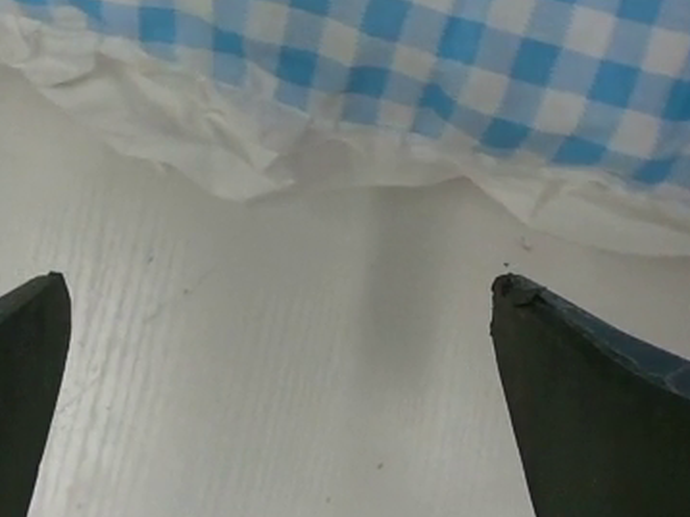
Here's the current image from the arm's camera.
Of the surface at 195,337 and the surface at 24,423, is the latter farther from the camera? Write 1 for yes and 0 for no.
0
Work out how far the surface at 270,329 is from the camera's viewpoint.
Approximately 31.8 cm
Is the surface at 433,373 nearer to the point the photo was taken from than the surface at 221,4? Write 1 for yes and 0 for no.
0
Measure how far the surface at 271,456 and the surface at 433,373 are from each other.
Approximately 7.5 cm
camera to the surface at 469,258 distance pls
Approximately 32.0 cm
